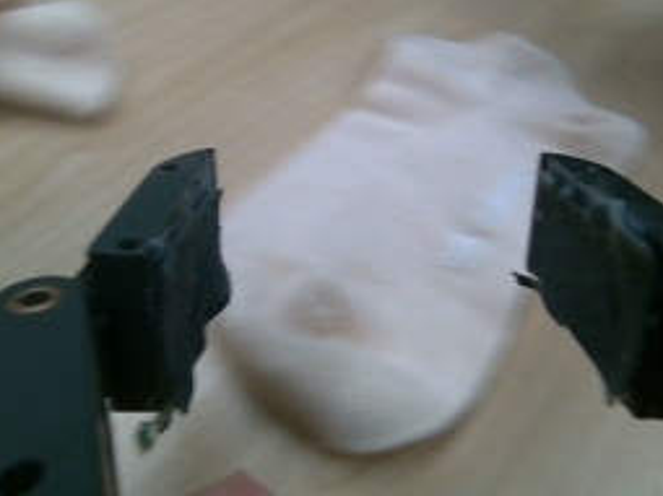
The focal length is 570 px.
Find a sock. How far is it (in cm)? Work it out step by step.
Pixel: (375, 237)
Opposite edges: (297, 154), (518, 309)
Size in the image = √((518 − 297)² + (309 − 154)²) = 270 px
Physical size ≈ 8.3 cm
Depth = focal length × physical size / size in the image = 570 × 8.3 / 270 = 17.5 cm
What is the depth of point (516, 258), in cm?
17.0
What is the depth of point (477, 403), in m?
0.14
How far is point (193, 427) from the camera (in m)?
0.13
